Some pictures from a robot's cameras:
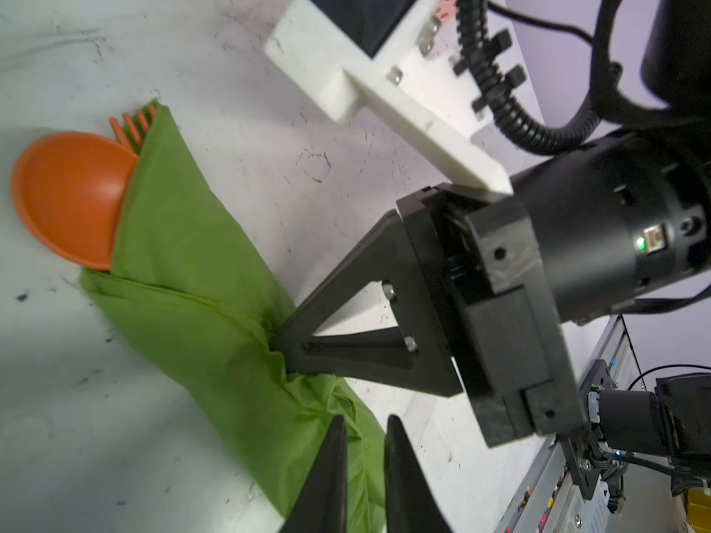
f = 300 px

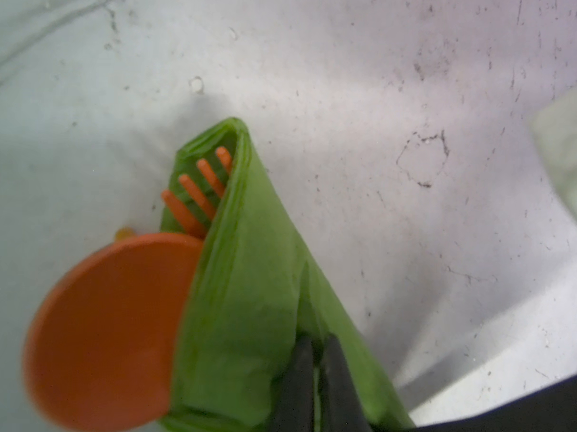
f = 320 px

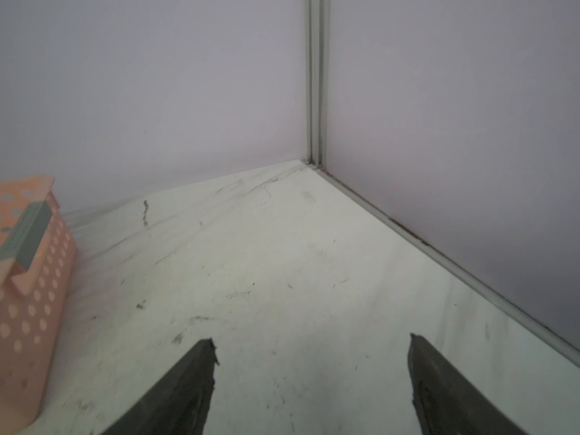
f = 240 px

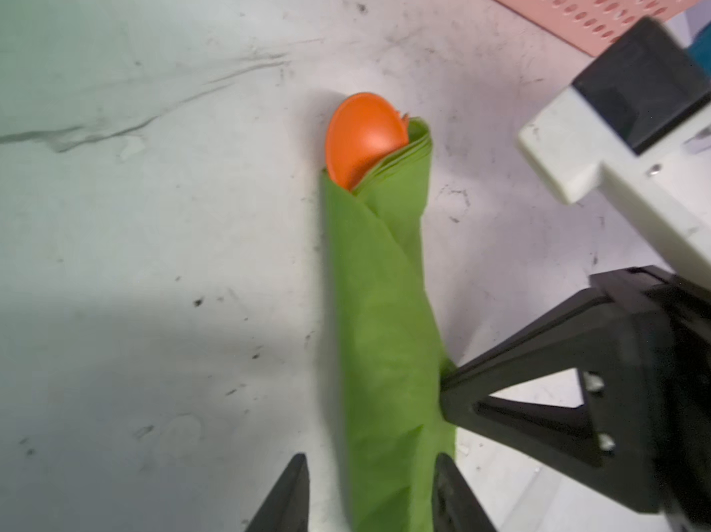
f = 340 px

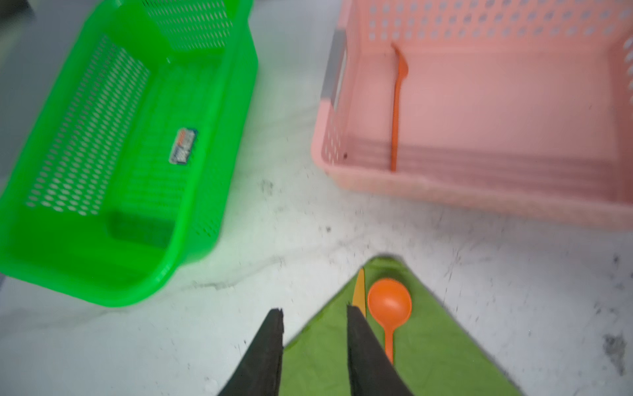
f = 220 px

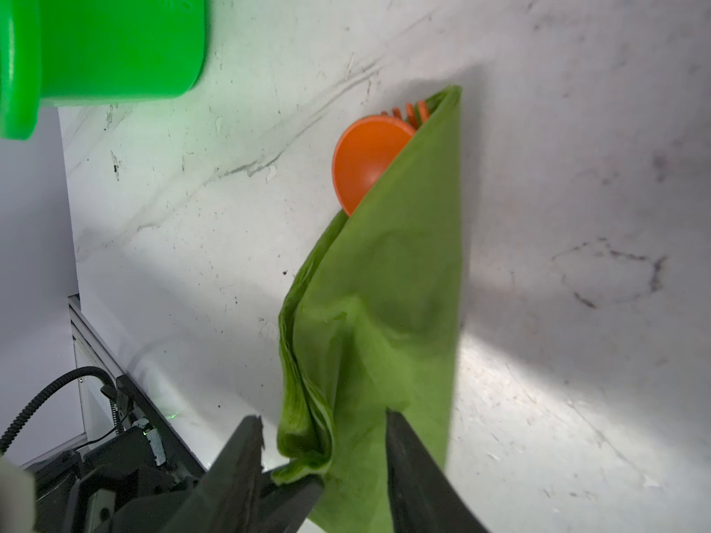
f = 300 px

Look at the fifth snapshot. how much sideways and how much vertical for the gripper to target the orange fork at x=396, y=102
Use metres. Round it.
Right 0.11 m, up 0.06 m

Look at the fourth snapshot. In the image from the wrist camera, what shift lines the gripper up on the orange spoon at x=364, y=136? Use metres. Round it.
Left 0.00 m, up 0.08 m

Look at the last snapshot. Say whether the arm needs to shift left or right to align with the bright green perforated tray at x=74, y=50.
Left

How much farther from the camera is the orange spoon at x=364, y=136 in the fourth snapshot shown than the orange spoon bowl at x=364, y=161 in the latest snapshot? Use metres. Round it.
0.02 m

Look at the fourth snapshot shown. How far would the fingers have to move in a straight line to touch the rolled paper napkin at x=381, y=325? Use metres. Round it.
About 0.05 m

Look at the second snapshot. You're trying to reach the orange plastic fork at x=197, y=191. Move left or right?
Left

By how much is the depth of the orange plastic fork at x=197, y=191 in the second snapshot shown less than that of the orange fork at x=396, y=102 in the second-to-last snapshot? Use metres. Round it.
0.19 m

